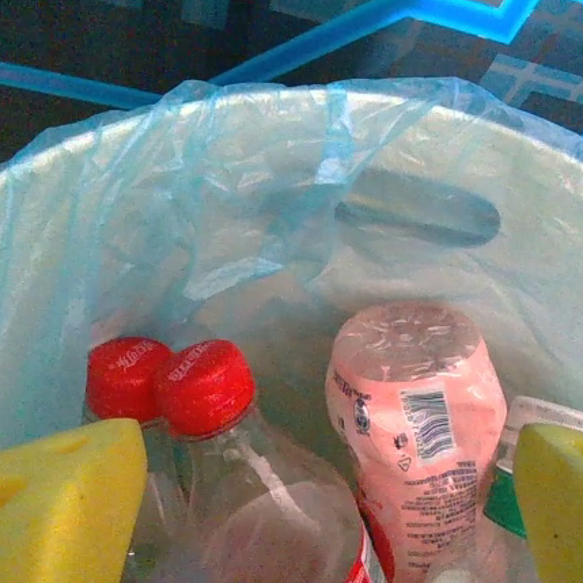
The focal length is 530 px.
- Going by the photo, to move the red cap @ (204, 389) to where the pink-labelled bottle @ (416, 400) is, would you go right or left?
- right
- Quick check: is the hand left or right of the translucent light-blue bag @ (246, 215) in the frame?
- right
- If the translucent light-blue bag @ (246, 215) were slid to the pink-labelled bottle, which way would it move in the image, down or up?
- down
